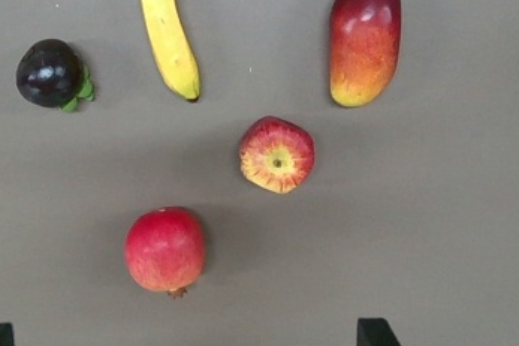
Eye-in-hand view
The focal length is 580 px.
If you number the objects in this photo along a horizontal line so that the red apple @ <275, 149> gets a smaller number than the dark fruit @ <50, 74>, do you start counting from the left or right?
right

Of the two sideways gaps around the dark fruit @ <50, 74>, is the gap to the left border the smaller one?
yes

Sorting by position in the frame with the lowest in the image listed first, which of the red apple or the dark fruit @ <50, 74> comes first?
the red apple

